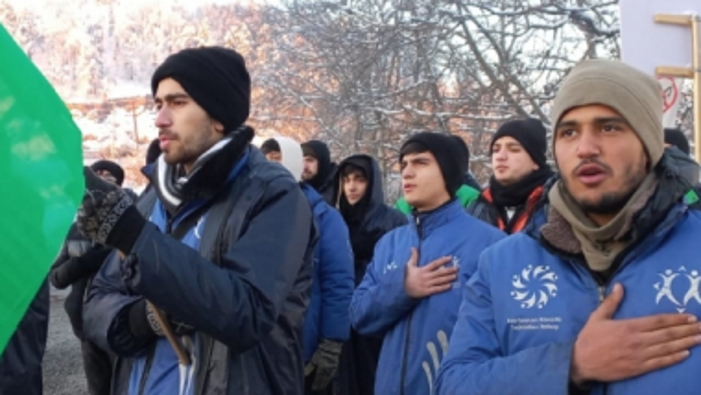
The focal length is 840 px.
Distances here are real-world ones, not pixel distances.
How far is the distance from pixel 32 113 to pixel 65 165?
0.13 metres

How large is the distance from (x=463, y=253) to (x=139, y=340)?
4.66 feet

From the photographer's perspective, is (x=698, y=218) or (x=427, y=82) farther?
(x=427, y=82)

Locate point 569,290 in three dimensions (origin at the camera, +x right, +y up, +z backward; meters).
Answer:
(0.48, -0.20, -1.87)

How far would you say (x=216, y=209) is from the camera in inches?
96.4

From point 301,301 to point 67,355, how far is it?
29.6 feet

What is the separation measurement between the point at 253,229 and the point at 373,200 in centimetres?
337

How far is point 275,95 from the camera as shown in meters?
16.3

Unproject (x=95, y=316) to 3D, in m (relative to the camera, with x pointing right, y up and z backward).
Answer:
(-0.79, -0.37, -2.55)

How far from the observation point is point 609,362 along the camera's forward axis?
1679 millimetres

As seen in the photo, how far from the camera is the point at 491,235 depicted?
343 centimetres

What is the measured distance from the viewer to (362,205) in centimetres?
567

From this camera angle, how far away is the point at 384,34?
12.6 m

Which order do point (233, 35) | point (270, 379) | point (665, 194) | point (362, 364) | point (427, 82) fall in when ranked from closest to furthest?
1. point (665, 194)
2. point (270, 379)
3. point (362, 364)
4. point (427, 82)
5. point (233, 35)

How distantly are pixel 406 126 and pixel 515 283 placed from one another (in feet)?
38.7

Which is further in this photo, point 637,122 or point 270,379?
point 270,379

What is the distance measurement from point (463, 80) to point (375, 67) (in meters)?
1.90

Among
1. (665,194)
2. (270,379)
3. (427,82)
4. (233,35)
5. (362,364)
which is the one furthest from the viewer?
(233,35)

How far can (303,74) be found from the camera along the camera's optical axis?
52.4ft

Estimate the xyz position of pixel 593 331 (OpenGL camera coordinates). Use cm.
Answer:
(49, -27, -172)

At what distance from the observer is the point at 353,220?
18.7 feet

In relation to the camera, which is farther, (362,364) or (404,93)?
(404,93)

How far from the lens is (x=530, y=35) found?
37.8 ft
